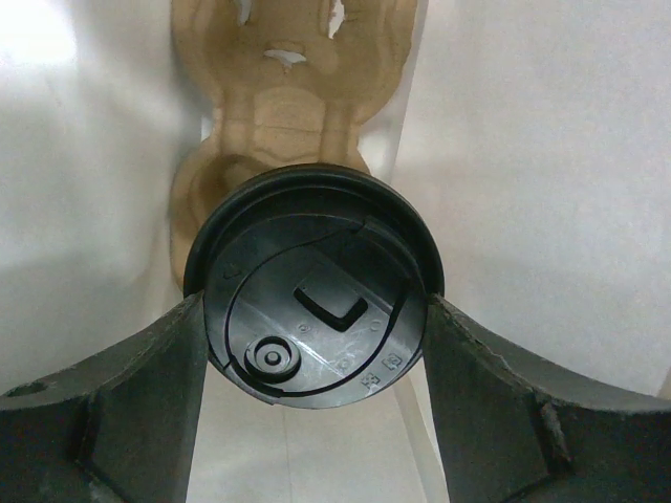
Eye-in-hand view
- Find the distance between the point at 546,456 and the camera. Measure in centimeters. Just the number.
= 6.5
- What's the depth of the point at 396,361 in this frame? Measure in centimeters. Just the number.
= 14.8
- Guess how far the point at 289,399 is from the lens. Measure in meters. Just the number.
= 0.151
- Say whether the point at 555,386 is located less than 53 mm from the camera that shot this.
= no
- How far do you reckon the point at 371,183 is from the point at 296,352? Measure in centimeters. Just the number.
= 5.9
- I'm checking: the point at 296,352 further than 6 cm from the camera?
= yes
